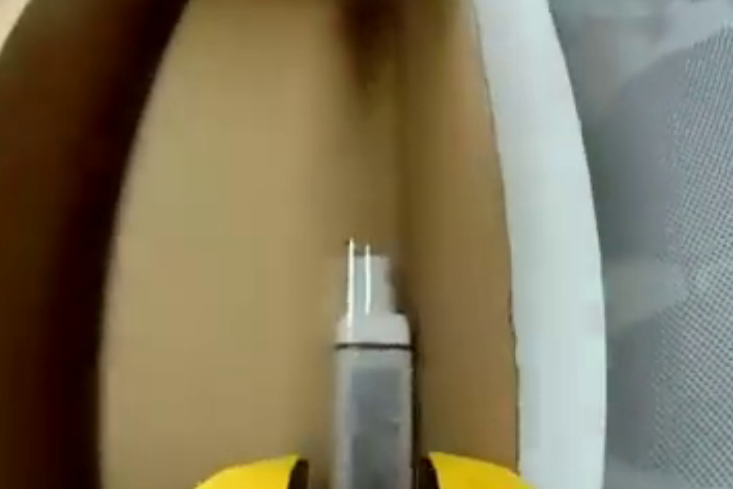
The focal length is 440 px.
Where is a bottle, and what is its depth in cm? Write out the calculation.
Pixel: (375, 371)
Edge pixels: (334, 403), (411, 403)
Size in pixels = 411 − 334 = 77 px
Real size ≈ 2.6 cm
Distance from the camera = focal length × real size ÷ size in pixels = 440 × 2.6 ÷ 77 = 14.9 cm
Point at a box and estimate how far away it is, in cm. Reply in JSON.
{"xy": [154, 144], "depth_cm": 17.7}
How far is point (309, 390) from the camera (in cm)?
16.5
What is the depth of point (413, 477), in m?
0.141
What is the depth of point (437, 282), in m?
0.148
